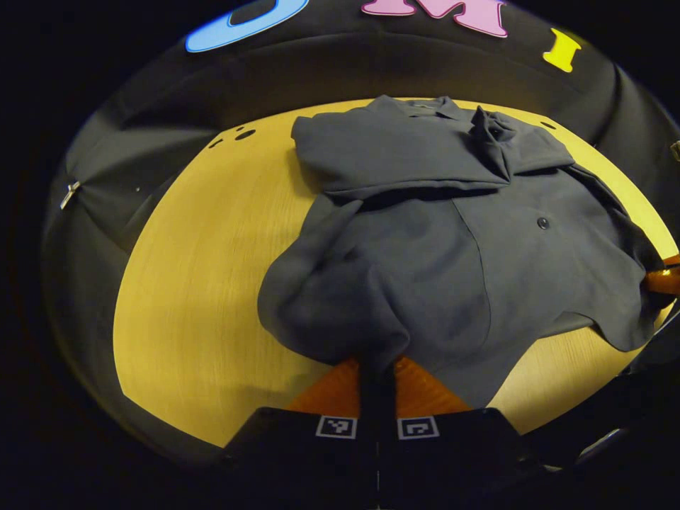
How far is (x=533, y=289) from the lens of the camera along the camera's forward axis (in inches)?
5.07

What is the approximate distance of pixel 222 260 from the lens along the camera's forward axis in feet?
0.704

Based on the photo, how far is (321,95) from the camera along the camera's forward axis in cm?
44.5

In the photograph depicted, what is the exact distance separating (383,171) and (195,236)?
23.6 cm

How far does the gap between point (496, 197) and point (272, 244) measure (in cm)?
23.7

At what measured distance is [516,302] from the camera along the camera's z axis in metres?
0.128

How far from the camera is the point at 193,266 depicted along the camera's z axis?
0.219m

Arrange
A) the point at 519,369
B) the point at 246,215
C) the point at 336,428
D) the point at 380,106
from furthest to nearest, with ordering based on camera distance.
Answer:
the point at 380,106
the point at 246,215
the point at 519,369
the point at 336,428

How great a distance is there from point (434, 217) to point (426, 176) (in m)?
0.045

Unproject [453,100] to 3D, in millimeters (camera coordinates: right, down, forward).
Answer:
(278, -482, 419)

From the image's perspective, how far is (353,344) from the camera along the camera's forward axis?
13.2 cm

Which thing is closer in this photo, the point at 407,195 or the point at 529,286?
the point at 529,286

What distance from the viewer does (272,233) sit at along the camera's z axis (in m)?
0.222

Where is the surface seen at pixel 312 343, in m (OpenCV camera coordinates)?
(-0.021, 0.067, 0.142)

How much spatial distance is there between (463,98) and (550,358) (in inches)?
27.46

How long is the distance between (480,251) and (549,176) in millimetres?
213

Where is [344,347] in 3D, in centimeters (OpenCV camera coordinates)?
(0.1, 6.7, 13.4)

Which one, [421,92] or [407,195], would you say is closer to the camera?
[407,195]

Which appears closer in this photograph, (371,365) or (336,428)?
(336,428)

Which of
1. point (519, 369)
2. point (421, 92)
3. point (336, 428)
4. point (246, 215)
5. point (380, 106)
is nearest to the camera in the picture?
point (336, 428)

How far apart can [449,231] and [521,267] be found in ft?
0.241

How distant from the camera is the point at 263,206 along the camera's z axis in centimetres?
25.1

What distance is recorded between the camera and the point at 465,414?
0.057 m
